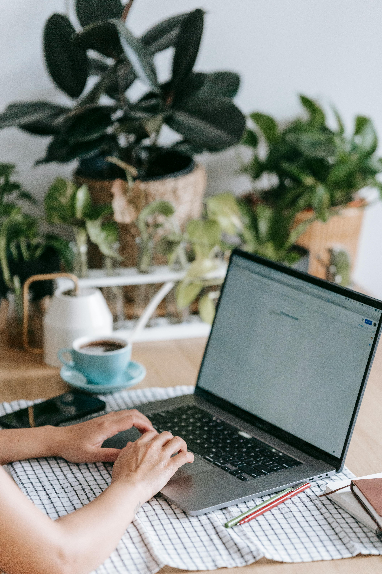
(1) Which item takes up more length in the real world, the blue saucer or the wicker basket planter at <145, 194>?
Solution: wicker basket planter
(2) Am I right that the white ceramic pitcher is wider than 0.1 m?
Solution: Yes.
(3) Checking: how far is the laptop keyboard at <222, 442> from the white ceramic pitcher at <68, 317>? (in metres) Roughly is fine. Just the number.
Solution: 0.4
